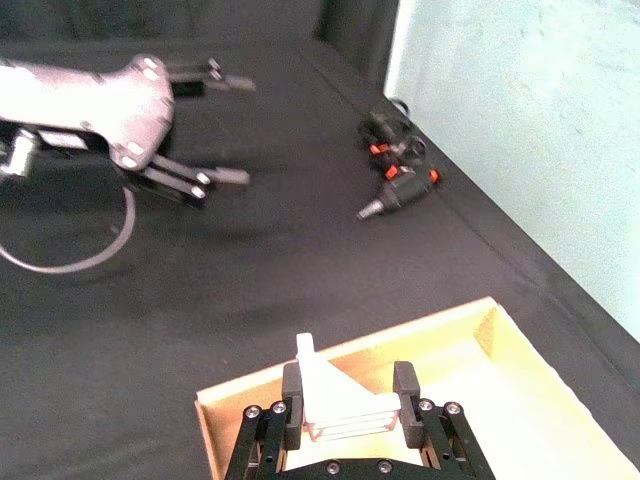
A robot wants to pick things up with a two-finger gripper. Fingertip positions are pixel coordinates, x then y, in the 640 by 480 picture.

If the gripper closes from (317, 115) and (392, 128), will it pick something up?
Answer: No

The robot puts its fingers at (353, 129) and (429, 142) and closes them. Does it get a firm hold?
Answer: Yes

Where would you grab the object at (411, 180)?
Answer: [[360, 156], [442, 167]]

